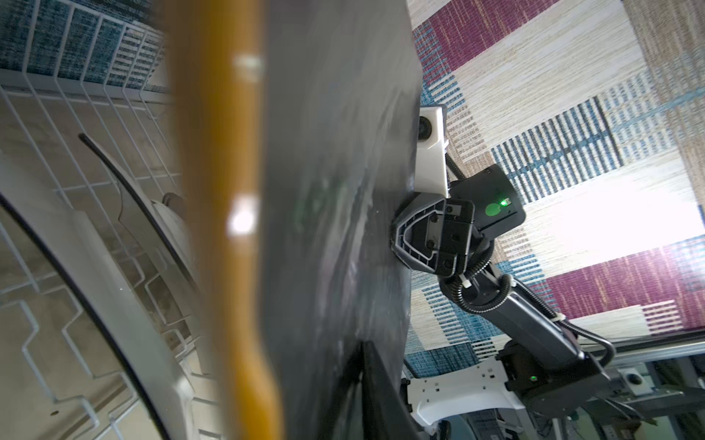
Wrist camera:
Tell me the depth offset from the point at x=398, y=234 to the point at x=628, y=192.
394 millimetres
What is the distance between the camera and the point at x=419, y=31?
606 millimetres
What distance is the point at x=621, y=178 from the camera at?
559 millimetres
Is the point at x=52, y=159 further back in the scene than the point at x=496, y=336? Write 1 for yes and 0 for no.
0
For this image, determine the depth of the point at x=517, y=311.
332 millimetres
Could you tell me how far apart the point at x=52, y=159 and the point at x=628, y=192 really are?
1040 millimetres
